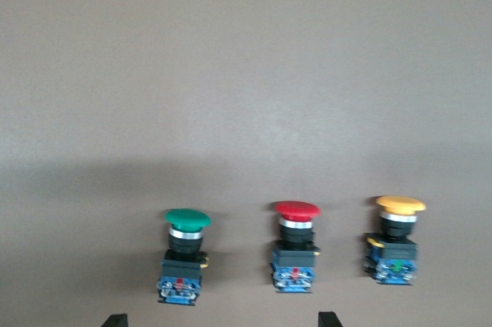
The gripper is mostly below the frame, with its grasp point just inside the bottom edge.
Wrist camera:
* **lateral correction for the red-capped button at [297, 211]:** right
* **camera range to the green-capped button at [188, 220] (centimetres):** 26.0
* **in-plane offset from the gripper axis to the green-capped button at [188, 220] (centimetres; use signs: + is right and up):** (-3.4, 3.2)
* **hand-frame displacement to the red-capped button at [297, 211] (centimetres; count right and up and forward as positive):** (5.5, 3.9, 10.8)
